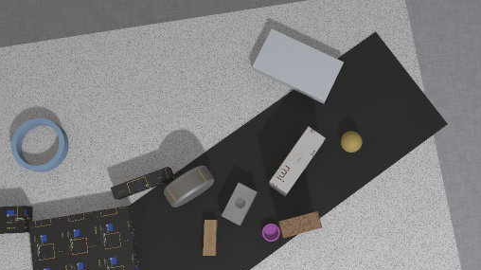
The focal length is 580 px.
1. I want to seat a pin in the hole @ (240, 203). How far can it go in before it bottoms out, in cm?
0.9
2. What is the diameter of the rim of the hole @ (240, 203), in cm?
1.8
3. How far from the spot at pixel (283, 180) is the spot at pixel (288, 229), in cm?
8.5
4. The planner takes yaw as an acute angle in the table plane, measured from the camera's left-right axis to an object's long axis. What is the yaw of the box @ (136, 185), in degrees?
20
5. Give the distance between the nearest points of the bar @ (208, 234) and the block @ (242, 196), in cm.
1.1
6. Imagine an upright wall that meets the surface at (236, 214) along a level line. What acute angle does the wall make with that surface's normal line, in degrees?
0
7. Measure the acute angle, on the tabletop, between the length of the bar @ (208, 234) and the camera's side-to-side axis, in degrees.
88
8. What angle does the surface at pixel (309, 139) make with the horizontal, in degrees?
0
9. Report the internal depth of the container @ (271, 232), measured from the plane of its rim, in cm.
1.1
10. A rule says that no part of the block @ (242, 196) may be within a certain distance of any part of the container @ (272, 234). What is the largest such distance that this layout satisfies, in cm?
3.8
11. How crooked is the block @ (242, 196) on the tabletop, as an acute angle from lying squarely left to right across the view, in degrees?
63
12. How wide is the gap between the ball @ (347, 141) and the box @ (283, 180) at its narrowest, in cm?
3.3
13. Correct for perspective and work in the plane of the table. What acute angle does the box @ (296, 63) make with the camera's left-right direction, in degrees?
26
